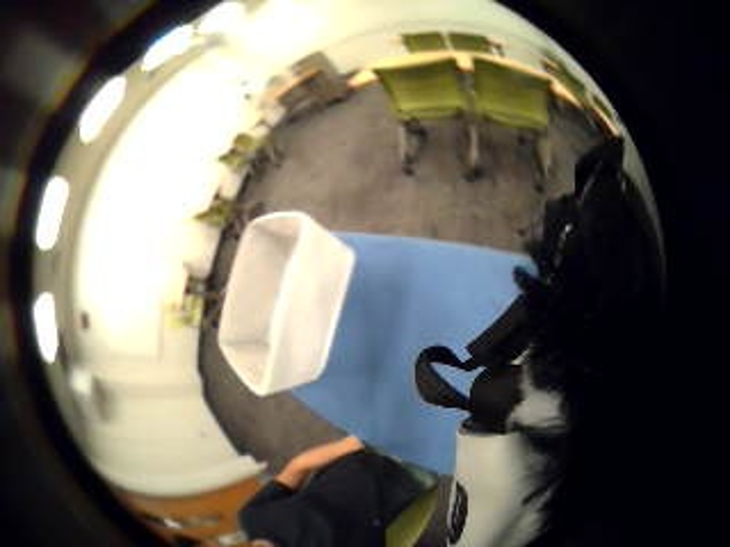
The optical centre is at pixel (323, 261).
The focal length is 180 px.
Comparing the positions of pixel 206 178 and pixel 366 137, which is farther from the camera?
pixel 206 178

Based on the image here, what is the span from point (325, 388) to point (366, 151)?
184.3 cm

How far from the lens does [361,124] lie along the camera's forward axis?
5.561 feet

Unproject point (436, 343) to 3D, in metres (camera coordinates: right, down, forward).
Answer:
(0.202, 0.147, 0.266)

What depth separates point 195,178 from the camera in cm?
214.3

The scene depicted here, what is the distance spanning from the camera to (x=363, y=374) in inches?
12.68

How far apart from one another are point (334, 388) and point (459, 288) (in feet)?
1.107

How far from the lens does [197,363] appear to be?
2.281 metres

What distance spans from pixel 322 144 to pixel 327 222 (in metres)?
1.203

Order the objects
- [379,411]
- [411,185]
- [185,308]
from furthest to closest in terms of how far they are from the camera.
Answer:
[185,308], [411,185], [379,411]

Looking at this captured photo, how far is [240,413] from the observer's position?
4.933 feet

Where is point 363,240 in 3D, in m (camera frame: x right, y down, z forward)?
(0.094, -0.052, 0.414)

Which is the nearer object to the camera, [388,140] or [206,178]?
[388,140]

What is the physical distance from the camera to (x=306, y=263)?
308 millimetres

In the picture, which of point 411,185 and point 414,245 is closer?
point 414,245

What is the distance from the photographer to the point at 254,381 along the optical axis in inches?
11.39

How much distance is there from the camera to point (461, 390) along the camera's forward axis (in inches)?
8.30

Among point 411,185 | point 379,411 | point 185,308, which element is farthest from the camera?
point 185,308

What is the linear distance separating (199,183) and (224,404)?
3.212 meters

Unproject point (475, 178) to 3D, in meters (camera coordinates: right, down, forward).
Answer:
(1.023, -0.566, 0.883)

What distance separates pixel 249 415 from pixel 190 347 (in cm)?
162.3

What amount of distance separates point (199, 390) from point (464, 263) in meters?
3.711

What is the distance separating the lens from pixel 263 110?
271.1 centimetres
